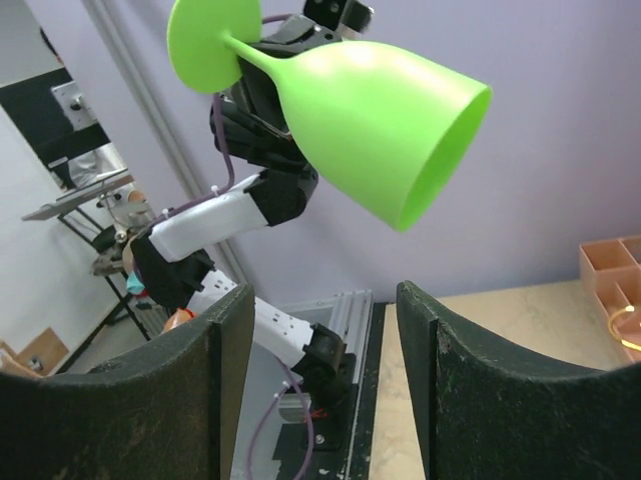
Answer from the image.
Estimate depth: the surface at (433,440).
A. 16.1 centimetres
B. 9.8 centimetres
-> B.
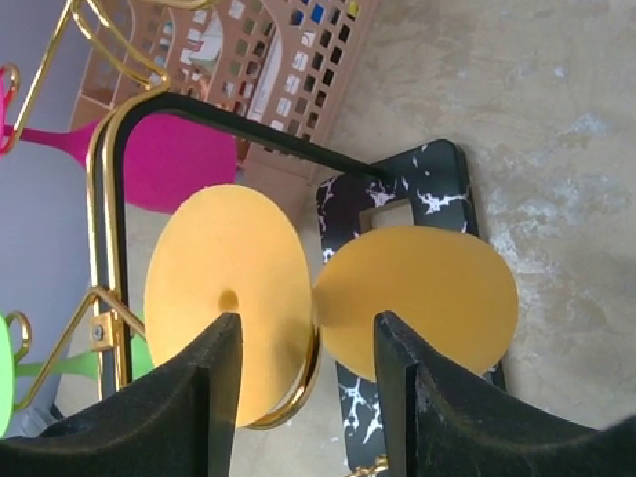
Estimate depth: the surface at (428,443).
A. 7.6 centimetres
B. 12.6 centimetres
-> A.
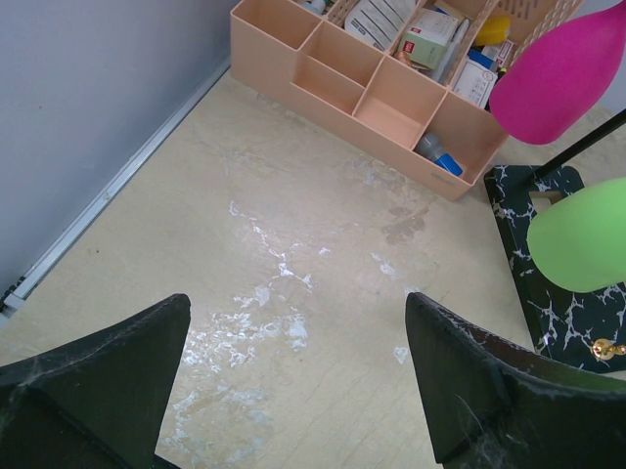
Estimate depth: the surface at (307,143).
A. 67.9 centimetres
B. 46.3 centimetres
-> B.
